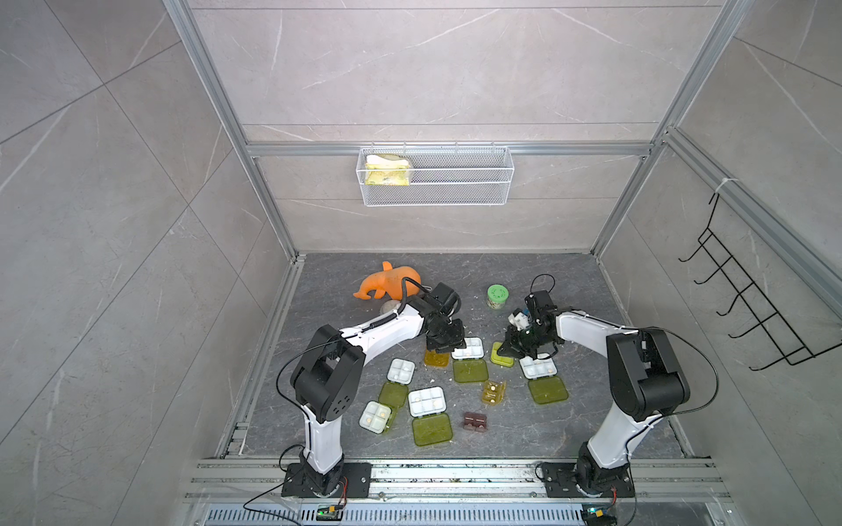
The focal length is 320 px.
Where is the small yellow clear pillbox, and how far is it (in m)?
(494, 390), 0.887 m
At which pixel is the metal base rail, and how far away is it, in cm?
(502, 493), 74.5 cm
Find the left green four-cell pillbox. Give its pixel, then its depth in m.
(399, 374), 0.911 m
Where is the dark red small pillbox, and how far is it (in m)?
(473, 421), 0.837 m
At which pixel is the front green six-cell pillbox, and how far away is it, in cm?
(432, 424), 83.5 cm
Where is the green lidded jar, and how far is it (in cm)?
(497, 295), 104.3 cm
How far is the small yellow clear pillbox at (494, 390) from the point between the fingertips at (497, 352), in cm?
11.0
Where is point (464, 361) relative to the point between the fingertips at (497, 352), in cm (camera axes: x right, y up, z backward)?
-9.8, -2.8, -0.2
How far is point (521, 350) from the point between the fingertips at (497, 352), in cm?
10.4
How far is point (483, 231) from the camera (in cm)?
119.5
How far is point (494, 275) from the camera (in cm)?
116.8
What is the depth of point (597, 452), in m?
0.637
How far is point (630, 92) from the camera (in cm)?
83.9
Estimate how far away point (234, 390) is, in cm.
91.9
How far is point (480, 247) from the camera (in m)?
1.269
